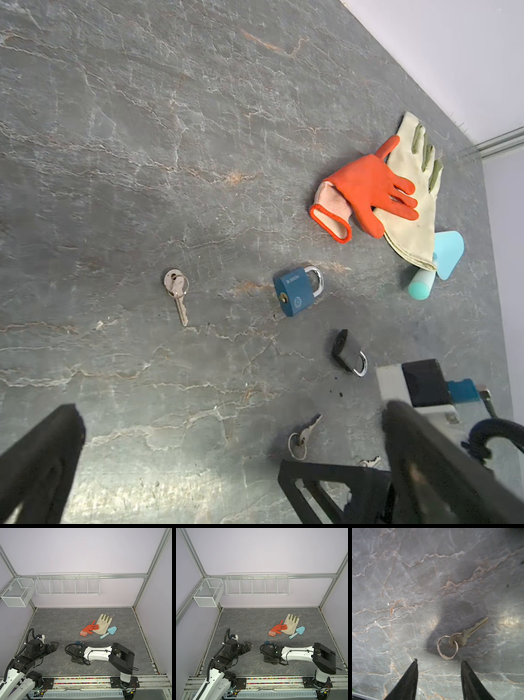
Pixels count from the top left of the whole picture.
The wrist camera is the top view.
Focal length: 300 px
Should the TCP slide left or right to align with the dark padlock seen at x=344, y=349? Easy: right.
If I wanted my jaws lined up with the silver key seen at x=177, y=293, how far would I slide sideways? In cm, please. 3.7 cm to the left, approximately.
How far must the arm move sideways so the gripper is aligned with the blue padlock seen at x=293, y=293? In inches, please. 2.7 in to the right or so.
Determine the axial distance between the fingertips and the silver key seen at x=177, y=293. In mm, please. Estimated 143 mm.
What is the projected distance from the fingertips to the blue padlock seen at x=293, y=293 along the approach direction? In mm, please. 184 mm in the pointing direction.
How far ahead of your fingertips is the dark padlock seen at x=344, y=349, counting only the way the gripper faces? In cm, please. That'd be 18.5 cm.
